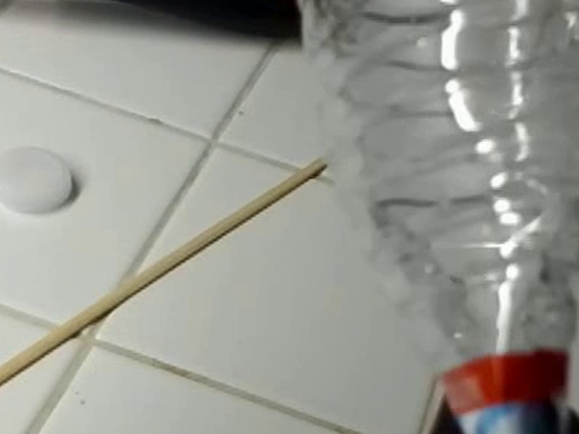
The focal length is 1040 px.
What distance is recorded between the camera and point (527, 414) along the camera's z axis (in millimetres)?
132

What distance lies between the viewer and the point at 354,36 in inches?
5.90

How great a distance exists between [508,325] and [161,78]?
0.340m

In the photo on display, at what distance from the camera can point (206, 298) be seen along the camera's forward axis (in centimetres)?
36.8

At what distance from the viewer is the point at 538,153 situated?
14.0 cm

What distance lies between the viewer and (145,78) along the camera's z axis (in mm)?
456

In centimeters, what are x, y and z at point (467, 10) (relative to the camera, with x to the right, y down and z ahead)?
(2.4, -2.7, 14.2)

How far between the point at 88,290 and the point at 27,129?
90 millimetres

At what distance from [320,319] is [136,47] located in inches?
6.78

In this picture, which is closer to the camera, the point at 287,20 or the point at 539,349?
the point at 539,349

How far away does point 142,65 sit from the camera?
0.463 metres

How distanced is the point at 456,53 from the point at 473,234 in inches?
0.97

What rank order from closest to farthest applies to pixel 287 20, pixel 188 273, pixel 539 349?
pixel 539 349 < pixel 188 273 < pixel 287 20

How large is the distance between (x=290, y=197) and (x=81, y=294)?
9.5cm

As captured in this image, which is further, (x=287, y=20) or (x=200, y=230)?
(x=287, y=20)

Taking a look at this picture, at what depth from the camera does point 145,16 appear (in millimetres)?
490

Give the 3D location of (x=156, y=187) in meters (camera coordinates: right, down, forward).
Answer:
(-0.051, -0.011, 0.407)

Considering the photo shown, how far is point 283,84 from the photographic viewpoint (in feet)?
1.527

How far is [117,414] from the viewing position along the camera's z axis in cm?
32.6

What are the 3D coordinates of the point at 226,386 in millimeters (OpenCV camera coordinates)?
(-21, 56, 340)

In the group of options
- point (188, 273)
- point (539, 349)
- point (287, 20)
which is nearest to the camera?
point (539, 349)

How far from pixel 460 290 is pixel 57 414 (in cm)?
21.3
